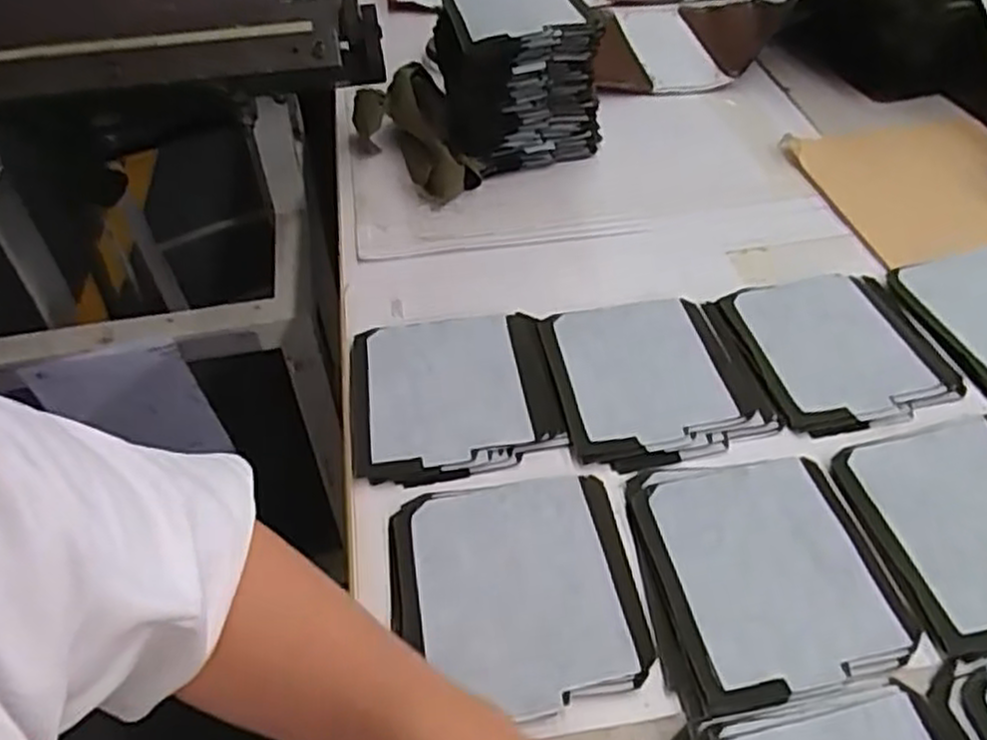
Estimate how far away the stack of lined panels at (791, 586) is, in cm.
44.2
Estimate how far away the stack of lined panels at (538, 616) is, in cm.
42.8
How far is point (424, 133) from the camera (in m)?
0.71
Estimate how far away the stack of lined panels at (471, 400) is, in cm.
53.5
